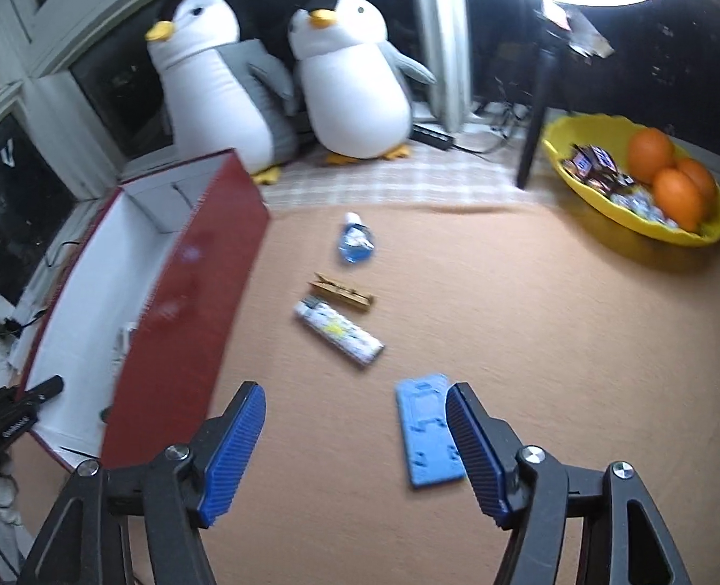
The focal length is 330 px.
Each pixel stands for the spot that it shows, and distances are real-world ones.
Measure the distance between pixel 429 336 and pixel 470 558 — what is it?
0.564ft

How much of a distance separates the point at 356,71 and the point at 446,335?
280mm

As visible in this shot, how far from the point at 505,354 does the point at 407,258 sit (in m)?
0.123

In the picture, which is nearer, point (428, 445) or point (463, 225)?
point (428, 445)

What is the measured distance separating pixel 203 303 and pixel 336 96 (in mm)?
254

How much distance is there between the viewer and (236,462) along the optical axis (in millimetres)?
82

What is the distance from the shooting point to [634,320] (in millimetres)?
218

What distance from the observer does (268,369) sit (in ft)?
0.865

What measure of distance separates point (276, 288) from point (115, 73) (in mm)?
551

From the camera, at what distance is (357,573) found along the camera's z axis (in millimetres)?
165

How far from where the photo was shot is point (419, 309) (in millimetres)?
268

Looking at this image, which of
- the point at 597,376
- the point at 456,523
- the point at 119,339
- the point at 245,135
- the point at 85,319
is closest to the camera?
the point at 456,523

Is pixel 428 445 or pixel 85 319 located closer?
pixel 428 445

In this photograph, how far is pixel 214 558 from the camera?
178 millimetres

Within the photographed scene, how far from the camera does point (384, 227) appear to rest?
32.4 centimetres

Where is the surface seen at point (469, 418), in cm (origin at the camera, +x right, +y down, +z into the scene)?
(3.4, 3.8, 9.2)

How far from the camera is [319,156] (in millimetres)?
423

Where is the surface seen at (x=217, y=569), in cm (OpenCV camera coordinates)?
(-11.2, 21.7, 17.3)

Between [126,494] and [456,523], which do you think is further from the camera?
[456,523]

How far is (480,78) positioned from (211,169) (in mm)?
355

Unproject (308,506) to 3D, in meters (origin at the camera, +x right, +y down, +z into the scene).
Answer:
(-0.037, 0.152, 0.198)

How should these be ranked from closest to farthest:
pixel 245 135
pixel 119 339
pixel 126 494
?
pixel 126 494 → pixel 119 339 → pixel 245 135

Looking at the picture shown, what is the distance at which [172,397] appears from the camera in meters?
0.207
